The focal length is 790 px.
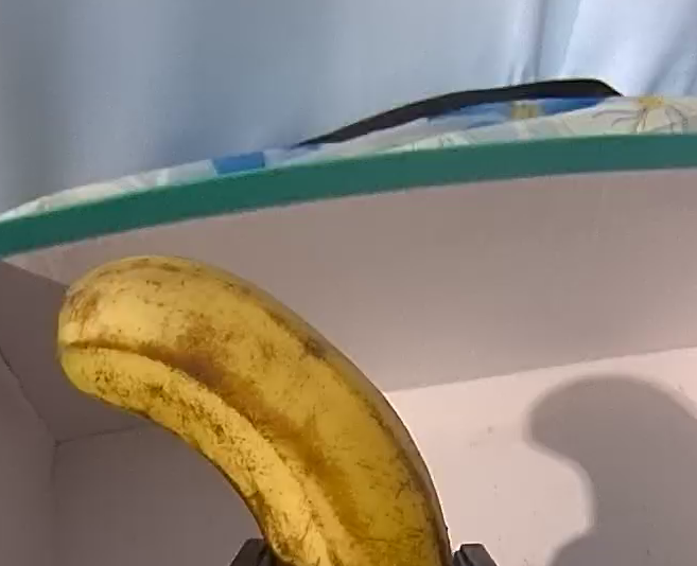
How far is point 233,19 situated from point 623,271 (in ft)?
0.770

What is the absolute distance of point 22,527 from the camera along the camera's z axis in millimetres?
236

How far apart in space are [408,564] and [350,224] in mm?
131

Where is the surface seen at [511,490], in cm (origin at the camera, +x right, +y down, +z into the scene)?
(5.7, 7.2, 26.6)

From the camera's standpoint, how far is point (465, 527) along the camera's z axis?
25.7 cm

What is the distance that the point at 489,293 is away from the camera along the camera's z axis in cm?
26.6

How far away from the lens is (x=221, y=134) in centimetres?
43.6

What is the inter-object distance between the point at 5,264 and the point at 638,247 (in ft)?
0.669

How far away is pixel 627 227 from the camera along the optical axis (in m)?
0.252

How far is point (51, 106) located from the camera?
380 millimetres

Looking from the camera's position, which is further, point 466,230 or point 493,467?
point 493,467

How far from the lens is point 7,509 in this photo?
0.227m

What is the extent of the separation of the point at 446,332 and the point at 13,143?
25.0 centimetres

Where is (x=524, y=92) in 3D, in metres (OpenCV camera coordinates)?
(0.105, -0.116, 0.464)

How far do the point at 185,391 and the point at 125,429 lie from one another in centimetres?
17.6

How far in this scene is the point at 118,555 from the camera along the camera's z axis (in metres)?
0.253

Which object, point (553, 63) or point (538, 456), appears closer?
point (538, 456)

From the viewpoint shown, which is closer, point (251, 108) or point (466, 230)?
point (466, 230)

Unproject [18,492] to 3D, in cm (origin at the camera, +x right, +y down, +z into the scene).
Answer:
(-10.9, 6.7, 23.9)

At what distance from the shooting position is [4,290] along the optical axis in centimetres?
22.9

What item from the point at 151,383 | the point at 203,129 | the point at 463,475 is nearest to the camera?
the point at 151,383

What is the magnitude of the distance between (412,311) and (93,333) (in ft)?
0.495

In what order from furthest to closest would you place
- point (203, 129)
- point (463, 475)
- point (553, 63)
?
point (553, 63) > point (203, 129) > point (463, 475)
